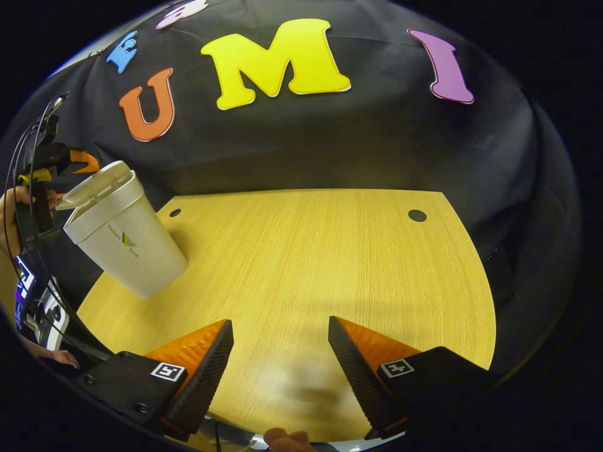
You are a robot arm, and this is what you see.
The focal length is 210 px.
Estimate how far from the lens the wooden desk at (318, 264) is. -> 415 mm
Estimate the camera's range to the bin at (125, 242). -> 299 mm
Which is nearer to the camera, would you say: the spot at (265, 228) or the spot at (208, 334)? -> The spot at (208, 334)
